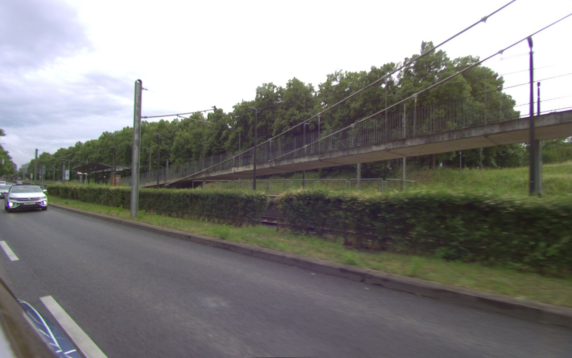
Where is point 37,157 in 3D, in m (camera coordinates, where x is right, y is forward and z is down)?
(-31.44, 38.29, -2.56)

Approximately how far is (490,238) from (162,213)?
12.5 m

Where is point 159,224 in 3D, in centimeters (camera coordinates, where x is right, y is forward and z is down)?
(-423, 1033, 156)

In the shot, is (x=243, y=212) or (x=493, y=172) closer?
(x=243, y=212)

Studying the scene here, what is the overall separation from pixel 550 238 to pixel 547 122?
7350mm

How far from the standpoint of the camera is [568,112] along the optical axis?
943 cm

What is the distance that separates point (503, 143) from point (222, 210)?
1185cm

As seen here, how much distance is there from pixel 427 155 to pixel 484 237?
432 inches

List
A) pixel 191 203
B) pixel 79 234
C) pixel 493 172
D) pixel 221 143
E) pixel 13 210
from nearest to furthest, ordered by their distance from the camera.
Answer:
pixel 79 234
pixel 191 203
pixel 13 210
pixel 493 172
pixel 221 143

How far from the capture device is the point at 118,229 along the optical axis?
1044 centimetres

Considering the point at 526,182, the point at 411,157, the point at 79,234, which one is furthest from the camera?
the point at 526,182

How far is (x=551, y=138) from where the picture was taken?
1181 cm

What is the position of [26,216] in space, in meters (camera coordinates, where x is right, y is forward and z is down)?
(-14.12, 16.46, 2.05)

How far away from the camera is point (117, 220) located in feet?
39.8

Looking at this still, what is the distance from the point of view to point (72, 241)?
8202 millimetres

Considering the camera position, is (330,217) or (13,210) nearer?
(330,217)

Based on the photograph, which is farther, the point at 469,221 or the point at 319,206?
the point at 319,206

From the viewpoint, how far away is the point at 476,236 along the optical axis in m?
5.25

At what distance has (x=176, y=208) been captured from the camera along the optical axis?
1263 centimetres

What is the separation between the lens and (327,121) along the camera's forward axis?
4593cm

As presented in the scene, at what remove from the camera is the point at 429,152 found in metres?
14.1

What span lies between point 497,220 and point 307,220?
4086 millimetres

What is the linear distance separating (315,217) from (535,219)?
434cm
